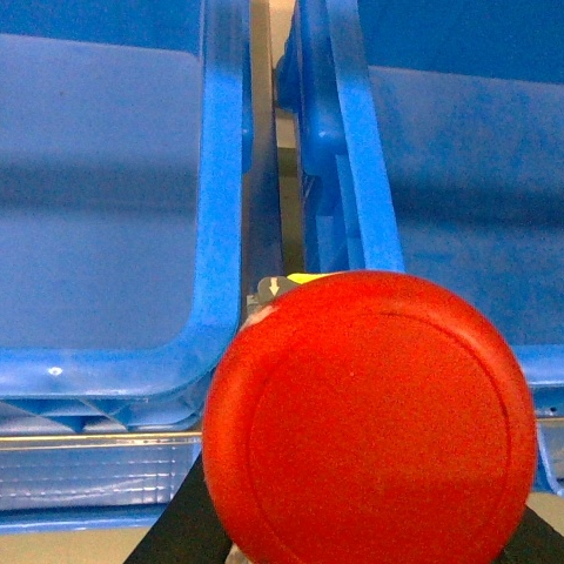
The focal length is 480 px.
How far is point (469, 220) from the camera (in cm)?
38.4
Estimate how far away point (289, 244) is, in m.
0.32
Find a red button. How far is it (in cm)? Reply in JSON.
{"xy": [369, 416], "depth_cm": 5.5}
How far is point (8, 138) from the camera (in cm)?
33.9
